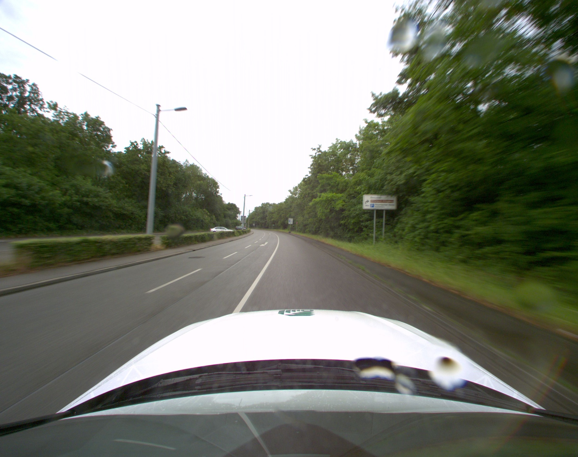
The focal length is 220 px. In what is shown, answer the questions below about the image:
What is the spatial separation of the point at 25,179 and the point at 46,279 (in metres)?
24.0

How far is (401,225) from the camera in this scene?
13.9 m

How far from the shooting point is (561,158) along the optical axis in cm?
428

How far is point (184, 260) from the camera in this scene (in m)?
10.5

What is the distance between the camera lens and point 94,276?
23.2 feet

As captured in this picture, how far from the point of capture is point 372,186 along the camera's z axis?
17.3m

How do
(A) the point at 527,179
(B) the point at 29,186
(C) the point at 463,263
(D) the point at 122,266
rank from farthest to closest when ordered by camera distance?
1. (B) the point at 29,186
2. (D) the point at 122,266
3. (C) the point at 463,263
4. (A) the point at 527,179

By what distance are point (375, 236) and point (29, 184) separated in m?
31.6

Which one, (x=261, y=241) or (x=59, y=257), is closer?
(x=59, y=257)

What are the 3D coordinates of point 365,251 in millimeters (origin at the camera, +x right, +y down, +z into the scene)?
(3759, 1218, 11160)

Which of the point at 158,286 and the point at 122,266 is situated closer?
the point at 158,286

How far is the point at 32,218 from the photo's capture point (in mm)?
20770

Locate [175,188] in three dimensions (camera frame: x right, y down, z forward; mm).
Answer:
(-26151, -8450, 48219)

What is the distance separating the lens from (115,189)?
3849 centimetres

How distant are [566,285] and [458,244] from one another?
11.9 ft

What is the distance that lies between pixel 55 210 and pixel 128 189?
1745 centimetres

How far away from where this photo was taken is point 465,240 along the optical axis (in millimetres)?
7869

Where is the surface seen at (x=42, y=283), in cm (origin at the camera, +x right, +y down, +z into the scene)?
(-670, 149, 577)

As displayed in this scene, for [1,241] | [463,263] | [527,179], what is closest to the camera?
[527,179]

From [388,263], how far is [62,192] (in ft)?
113

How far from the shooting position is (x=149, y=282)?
6.29 meters

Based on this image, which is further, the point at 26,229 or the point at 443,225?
the point at 26,229

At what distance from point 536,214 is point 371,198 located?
10.8m
